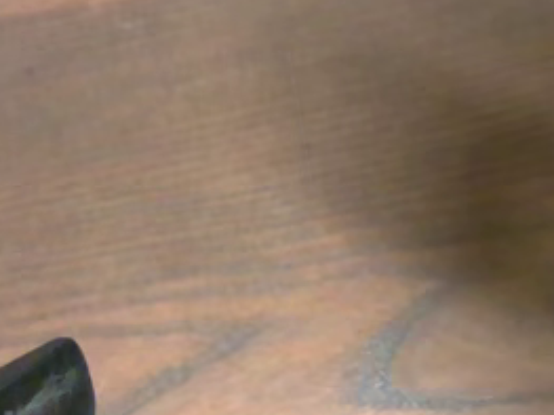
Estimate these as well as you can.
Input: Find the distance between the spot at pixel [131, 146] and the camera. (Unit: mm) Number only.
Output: 343
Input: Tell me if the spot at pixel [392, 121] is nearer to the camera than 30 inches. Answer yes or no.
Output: Yes.
